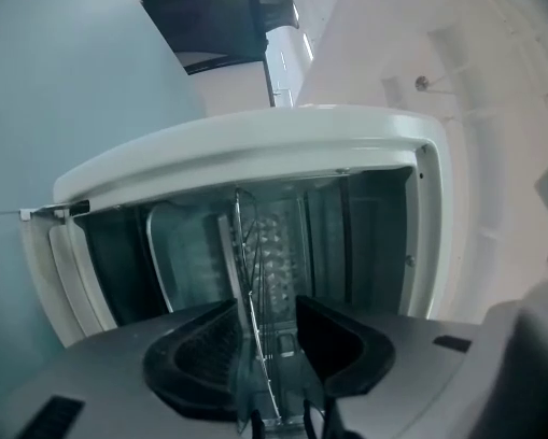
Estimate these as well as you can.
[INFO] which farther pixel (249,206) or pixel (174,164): Pixel (249,206)
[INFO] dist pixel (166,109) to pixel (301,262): 40.0cm
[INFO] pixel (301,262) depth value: 32.8cm
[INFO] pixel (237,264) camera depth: 30.6cm
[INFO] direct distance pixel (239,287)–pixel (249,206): 16.4cm
